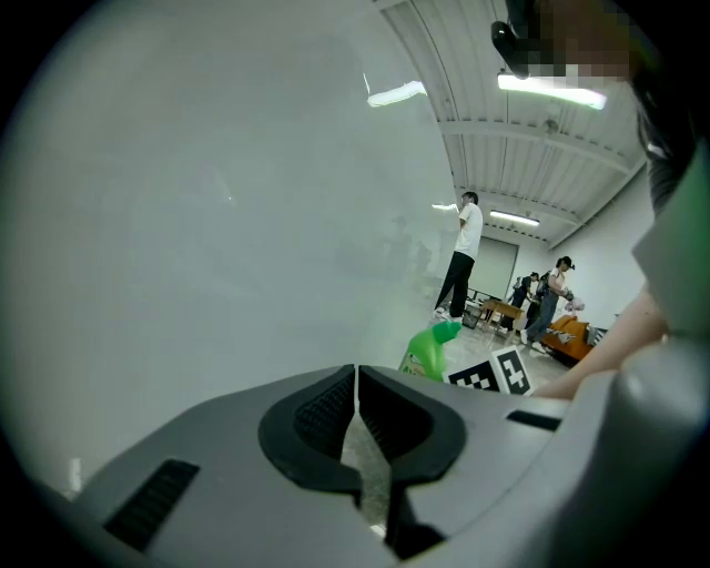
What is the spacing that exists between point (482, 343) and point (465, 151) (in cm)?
332.0

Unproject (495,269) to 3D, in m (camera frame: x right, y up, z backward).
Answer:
(4.601, 0.477, -4.506)

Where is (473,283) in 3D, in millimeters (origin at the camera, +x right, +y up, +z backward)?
(3980, 7, -4919)

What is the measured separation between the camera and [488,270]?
462.5cm

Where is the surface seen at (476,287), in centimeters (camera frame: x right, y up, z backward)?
(407.2, -14.1, -485.6)

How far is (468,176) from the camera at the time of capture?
9.665 feet

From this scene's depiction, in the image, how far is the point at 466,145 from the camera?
2156 mm

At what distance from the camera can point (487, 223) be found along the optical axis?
443.1 centimetres

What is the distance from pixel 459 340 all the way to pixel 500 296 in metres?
5.100

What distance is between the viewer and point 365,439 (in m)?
0.216

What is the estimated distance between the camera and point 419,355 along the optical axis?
24.4 cm

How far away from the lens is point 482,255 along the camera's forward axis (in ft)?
15.544

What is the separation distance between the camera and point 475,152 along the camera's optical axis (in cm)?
220.1

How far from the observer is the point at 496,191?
2.913 metres

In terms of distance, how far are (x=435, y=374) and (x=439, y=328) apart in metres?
0.072
